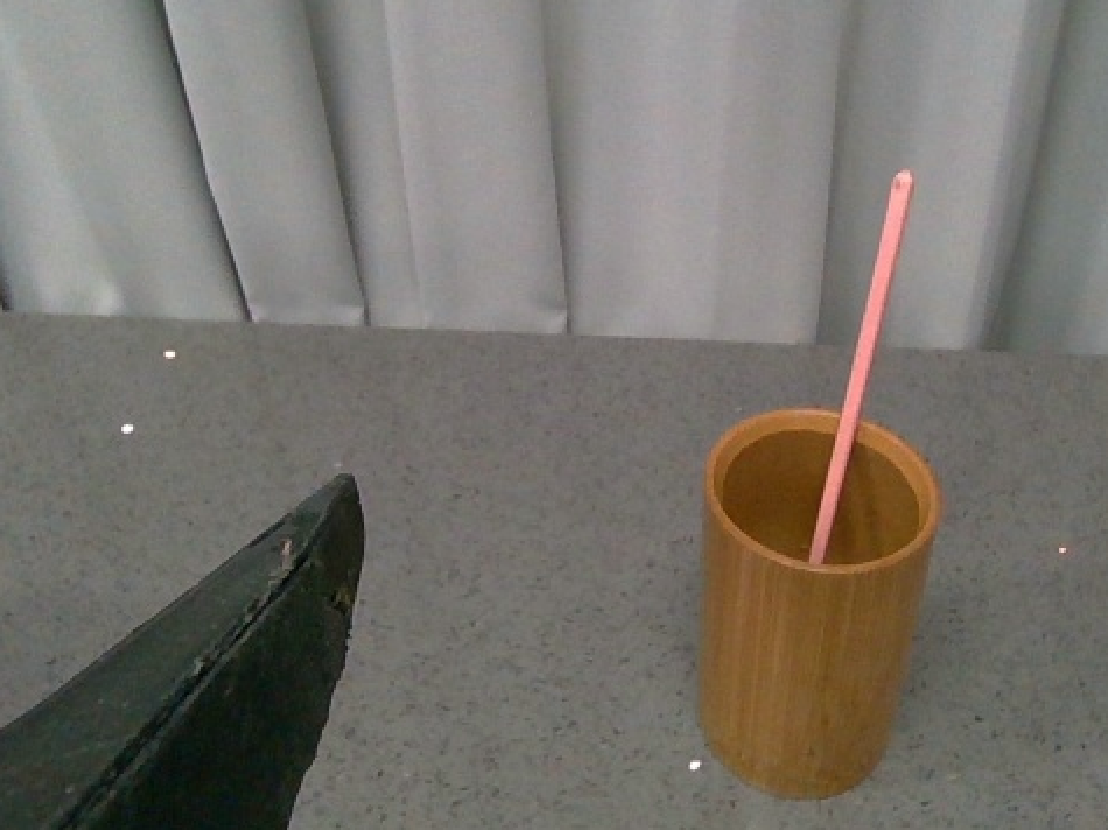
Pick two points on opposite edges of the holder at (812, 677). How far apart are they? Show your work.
Real span ~ 7.4 cm
Edges: (704, 601), (916, 606)
Span in pixels = sqrt((916 - 704)**2 + (606 - 601)**2) = 212 px
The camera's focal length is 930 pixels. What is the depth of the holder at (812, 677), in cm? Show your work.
Depth = focal length * real span / span in pixels = 930 * 7.4 / 212 = 32.5 cm
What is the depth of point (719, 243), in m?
0.590
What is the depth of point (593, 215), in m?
0.616
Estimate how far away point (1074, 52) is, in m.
0.582
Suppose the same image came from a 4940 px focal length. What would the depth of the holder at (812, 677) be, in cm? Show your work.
Depth = focal length * real span / span in pixels = 4940 * 7.4 / 212 = 172.4 cm
